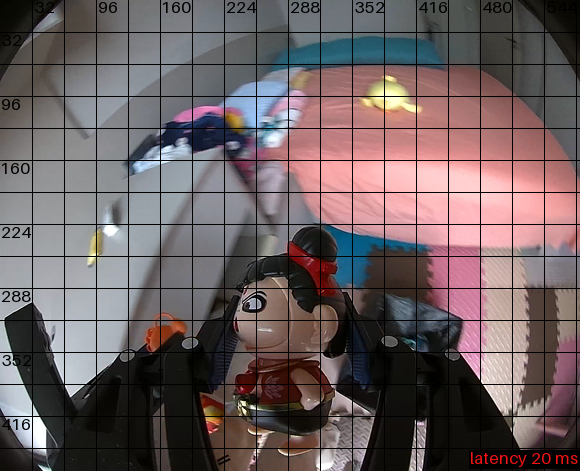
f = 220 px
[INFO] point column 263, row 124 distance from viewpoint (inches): 32
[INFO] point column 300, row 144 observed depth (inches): 31
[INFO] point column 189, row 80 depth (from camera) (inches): 31
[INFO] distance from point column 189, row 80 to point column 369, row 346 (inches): 48
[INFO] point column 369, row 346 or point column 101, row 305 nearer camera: point column 369, row 346
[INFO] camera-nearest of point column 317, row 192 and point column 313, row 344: point column 313, row 344
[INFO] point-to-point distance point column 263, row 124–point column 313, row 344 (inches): 35
